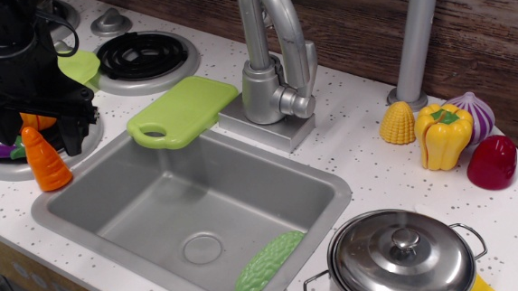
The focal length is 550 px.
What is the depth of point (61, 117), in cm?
41.8
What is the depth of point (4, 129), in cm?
44.1
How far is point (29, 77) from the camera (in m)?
0.388
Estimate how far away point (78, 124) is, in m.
0.423
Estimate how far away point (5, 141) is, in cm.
45.2
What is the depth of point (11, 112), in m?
0.448
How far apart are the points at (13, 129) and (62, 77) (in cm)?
7.8
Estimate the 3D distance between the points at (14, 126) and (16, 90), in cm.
6.6
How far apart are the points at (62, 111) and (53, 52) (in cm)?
4.5
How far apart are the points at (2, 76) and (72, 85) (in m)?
0.047
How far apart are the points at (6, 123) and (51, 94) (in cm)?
6.6
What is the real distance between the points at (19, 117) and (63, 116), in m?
0.074
